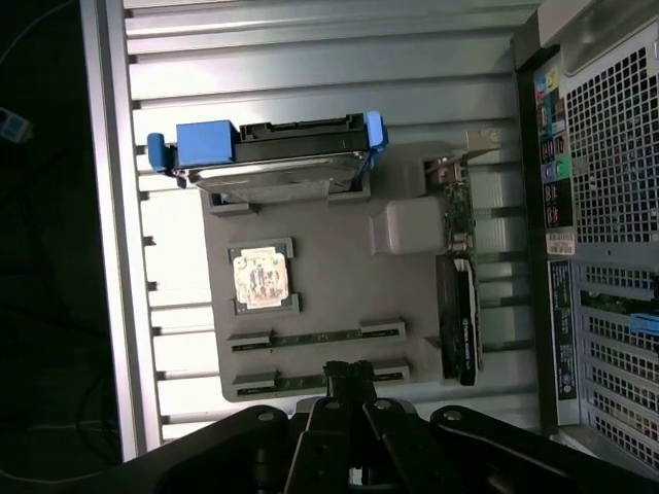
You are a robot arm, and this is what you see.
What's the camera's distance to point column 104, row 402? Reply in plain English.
The distance from the camera to point column 104, row 402 is 118.7 cm.
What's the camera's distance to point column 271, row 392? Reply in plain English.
The distance from the camera to point column 271, row 392 is 32.5 cm.
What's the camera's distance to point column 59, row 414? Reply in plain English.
The distance from the camera to point column 59, row 414 is 119.4 cm.
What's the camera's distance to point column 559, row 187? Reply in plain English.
The distance from the camera to point column 559, row 187 is 31.5 cm.
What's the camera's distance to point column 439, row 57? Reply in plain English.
The distance from the camera to point column 439, row 57 is 35.4 cm.
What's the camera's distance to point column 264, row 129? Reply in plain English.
The distance from the camera to point column 264, row 129 is 20.1 cm.
